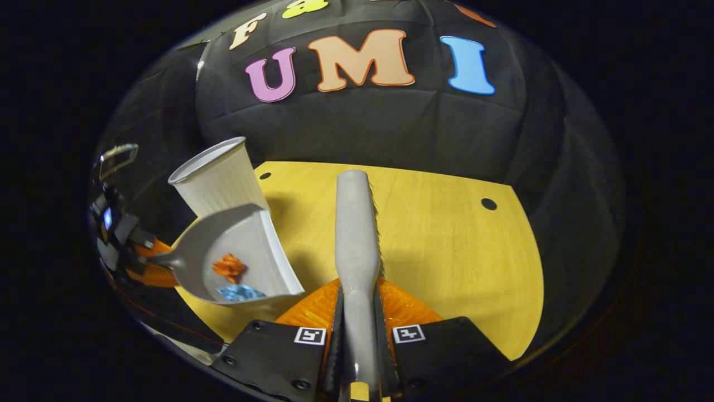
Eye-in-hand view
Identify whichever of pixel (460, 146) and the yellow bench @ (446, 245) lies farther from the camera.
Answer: Pixel (460, 146), I'd say.
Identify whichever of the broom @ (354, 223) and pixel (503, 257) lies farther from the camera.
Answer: Pixel (503, 257), I'd say.
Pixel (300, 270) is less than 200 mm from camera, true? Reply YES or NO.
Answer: NO
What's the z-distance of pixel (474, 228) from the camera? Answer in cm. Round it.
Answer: I'd say 33 cm.
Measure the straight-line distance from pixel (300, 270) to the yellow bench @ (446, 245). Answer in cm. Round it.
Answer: 27 cm
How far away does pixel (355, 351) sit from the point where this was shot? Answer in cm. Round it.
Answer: The depth is 8 cm.
